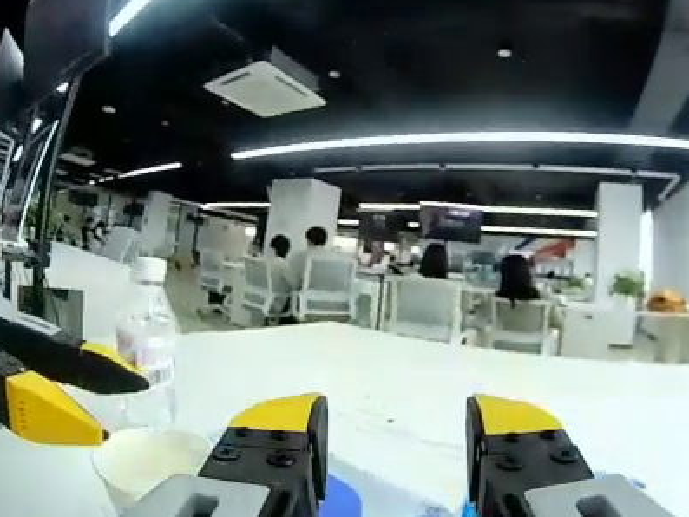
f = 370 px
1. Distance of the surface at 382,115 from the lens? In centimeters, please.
408.2 cm
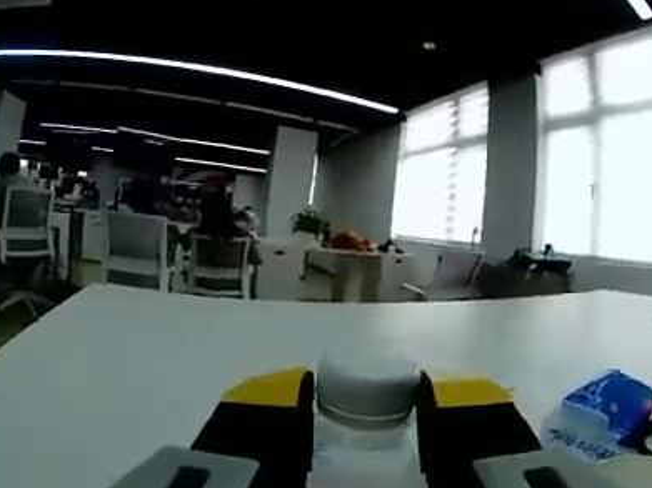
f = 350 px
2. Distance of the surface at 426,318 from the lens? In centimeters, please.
89.5 cm
